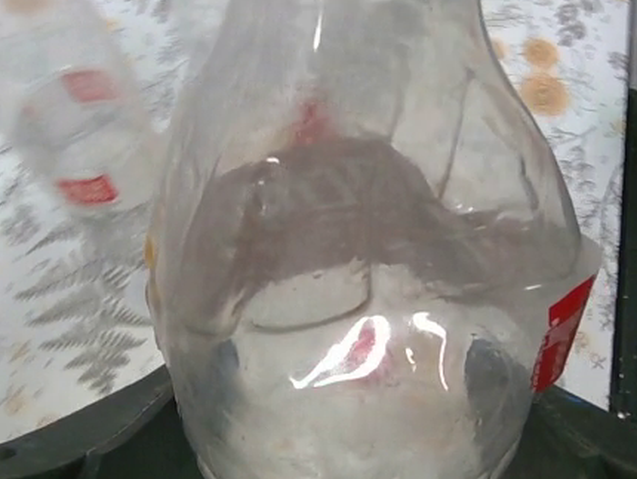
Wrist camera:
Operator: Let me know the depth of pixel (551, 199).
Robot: ~39.8 cm
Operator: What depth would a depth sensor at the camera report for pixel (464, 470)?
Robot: ~8.6 cm
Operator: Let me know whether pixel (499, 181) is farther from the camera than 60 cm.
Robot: nope
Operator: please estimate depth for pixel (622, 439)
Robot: ~7.9 cm
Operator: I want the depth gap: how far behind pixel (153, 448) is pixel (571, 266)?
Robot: ~28.1 cm
